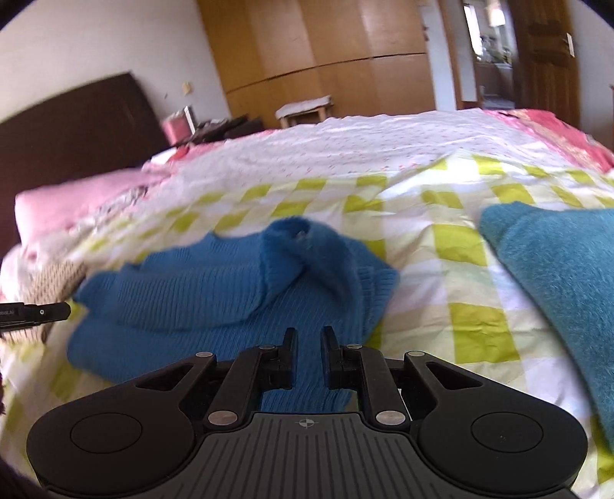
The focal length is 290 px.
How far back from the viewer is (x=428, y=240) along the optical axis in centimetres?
27.4

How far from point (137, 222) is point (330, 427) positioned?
2.540 feet

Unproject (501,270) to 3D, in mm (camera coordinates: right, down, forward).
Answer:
(187, 7, 231)

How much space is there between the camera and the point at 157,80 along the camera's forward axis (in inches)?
55.07

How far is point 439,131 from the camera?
2.029ft

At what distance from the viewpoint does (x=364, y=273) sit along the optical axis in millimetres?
245

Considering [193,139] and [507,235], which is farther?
[193,139]

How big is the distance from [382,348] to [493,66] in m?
5.979

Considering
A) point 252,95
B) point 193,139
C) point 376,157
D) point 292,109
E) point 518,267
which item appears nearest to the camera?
point 518,267

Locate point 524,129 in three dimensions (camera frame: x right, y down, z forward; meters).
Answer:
(0.657, -0.407, 0.609)

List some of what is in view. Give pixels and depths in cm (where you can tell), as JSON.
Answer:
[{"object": "checked bedspread", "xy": [468, 246], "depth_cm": 26.1}, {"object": "blue knit sweater", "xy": [230, 292]}]

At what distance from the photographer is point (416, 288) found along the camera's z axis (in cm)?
23.3

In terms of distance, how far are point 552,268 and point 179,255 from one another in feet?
1.379

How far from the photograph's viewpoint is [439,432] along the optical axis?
0.049m

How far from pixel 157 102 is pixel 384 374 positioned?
2002mm

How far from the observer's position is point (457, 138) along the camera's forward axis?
0.552m

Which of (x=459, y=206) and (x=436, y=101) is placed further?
(x=436, y=101)

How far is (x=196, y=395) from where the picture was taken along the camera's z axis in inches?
2.71
